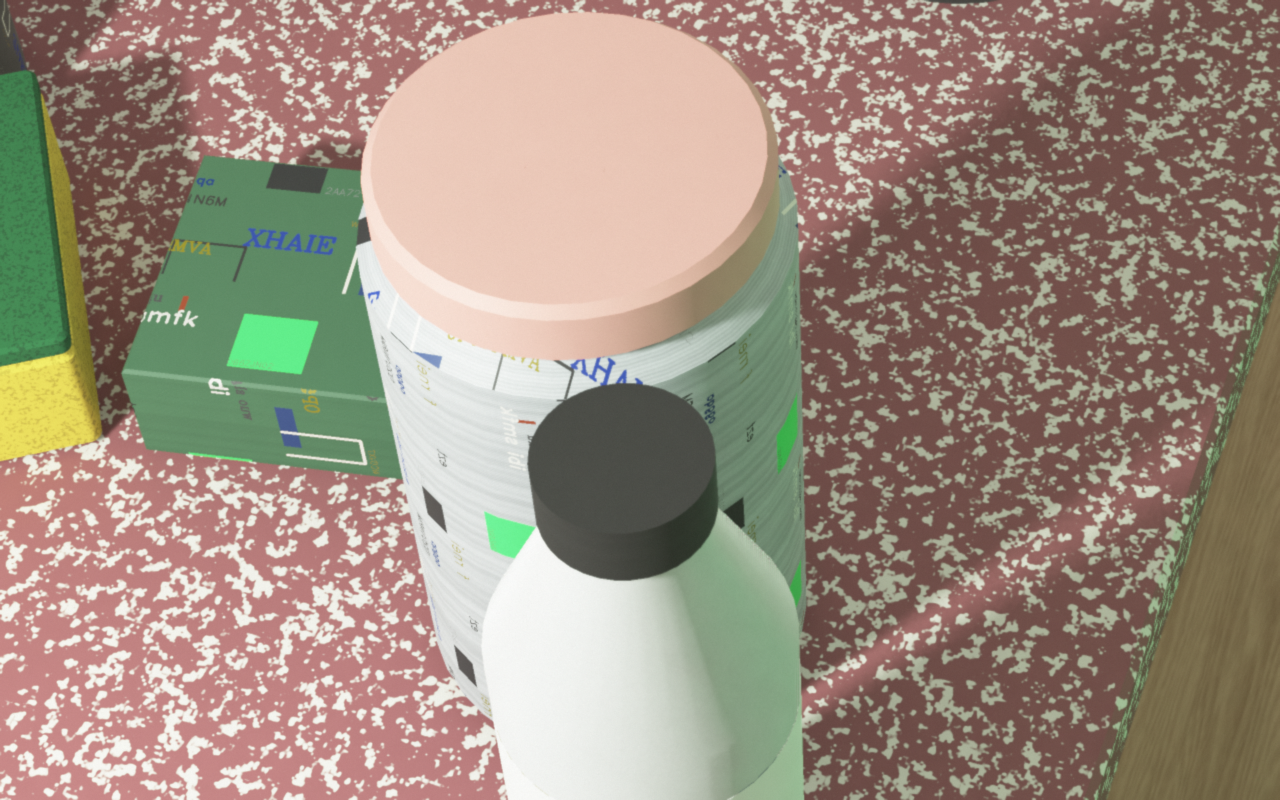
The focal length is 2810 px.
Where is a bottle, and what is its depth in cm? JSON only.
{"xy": [640, 620], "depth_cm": 45.5}
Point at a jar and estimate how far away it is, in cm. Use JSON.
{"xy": [576, 276], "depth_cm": 49.4}
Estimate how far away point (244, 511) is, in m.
0.654
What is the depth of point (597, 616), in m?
0.456
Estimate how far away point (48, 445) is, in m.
0.664
